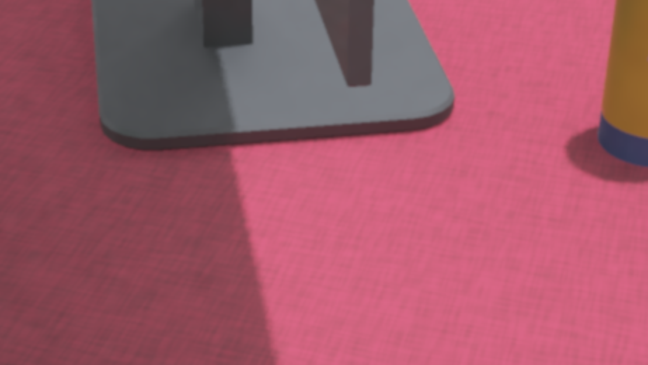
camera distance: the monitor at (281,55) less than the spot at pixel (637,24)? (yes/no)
No.

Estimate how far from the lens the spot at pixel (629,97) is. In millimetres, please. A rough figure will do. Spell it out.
Six hundred twenty-two millimetres.

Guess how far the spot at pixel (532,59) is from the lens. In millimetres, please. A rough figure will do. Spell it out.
Seven hundred twenty-two millimetres.

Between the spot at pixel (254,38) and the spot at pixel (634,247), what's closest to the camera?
The spot at pixel (634,247).

